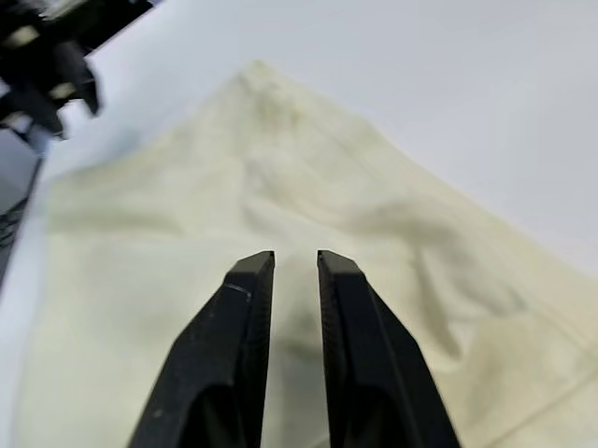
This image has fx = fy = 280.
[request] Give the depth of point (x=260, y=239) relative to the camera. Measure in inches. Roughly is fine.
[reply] 6 inches
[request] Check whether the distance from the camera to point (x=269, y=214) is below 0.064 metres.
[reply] nope
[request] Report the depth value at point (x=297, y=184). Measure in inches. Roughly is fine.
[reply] 6 inches
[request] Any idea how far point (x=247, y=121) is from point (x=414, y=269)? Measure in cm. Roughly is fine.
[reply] 17 centimetres
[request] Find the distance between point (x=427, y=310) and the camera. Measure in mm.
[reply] 99 millimetres
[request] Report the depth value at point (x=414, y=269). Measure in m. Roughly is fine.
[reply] 0.11 metres
